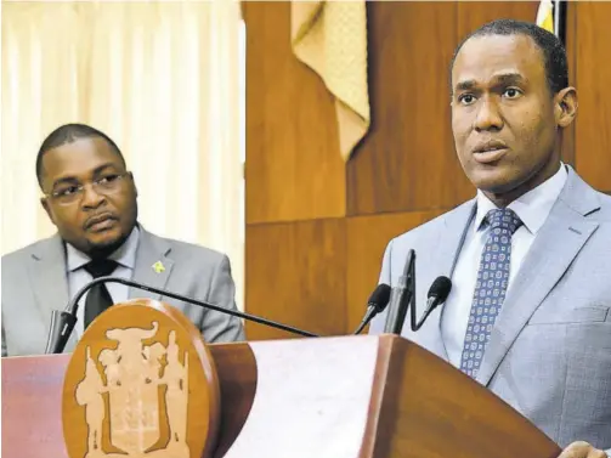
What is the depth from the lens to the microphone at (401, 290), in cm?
304.6
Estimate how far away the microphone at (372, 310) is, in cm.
338.6
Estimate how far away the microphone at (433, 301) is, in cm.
351.7
